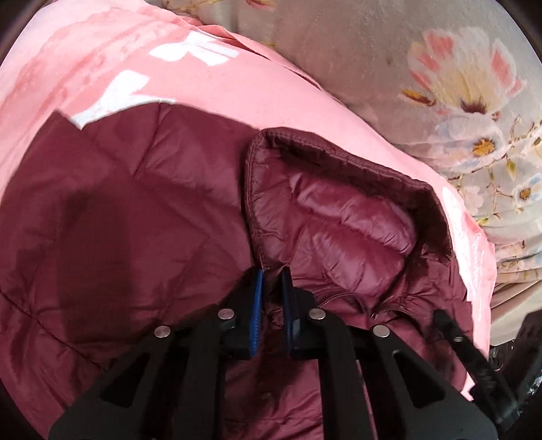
Any collar in view? Yes or no? -> Yes
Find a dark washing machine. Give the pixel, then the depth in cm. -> I can't answer that: there isn't a dark washing machine in the photo.
